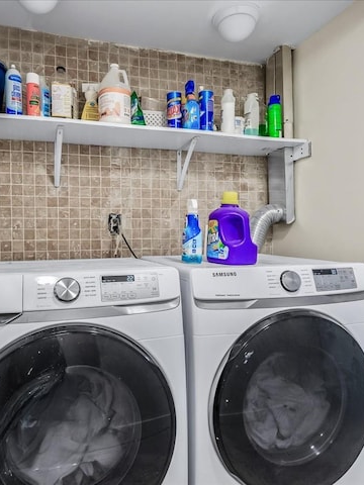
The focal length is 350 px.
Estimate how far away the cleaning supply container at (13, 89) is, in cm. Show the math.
Edges: (13, 64), (13, 114)
Real size ≈ 21.2 cm
Size in pixels = 114 - 64 = 50 px
Depth = focal length * real size / size in pixels = 350 * 21.2 / 50 = 148.4 cm
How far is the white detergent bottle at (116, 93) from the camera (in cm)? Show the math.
Edges: (114, 63), (114, 123)
Real size ≈ 27.2 cm
Size in pixels = 123 - 63 = 60 px
Depth = focal length * real size / size in pixels = 350 * 27.2 / 60 = 158.7 cm
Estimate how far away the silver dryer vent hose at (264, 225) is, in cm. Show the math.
Edges: (281, 206), (252, 242)
Real size ≈ 25.6 cm
Size in pixels = sqrt((281 - 252)^2 + (242 - 206)^2) = 46 px
Depth = focal length * real size / size in pixels = 350 * 25.6 / 46 = 194.8 cm
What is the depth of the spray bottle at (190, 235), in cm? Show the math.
Edges: (192, 198), (192, 263)
Real size ≈ 26.0 cm
Size in pixels = 263 - 198 = 65 px
Depth = focal length * real size / size in pixels = 350 * 26.0 / 65 = 140.0 cm
